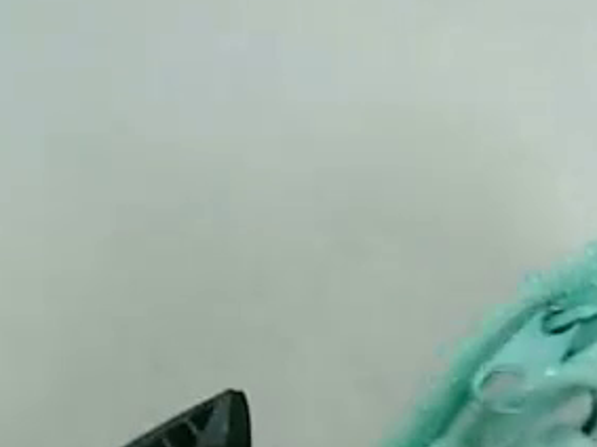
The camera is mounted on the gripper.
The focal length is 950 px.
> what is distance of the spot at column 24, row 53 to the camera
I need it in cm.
Its depth is about 45 centimeters.
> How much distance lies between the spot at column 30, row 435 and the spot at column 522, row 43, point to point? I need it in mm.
Roughly 251 millimeters.
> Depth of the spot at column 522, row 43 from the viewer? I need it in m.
That's 0.37 meters.
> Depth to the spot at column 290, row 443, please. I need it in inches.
14 inches or so.
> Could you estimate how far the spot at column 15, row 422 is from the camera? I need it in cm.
39 centimeters.
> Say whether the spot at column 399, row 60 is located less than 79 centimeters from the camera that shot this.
Yep
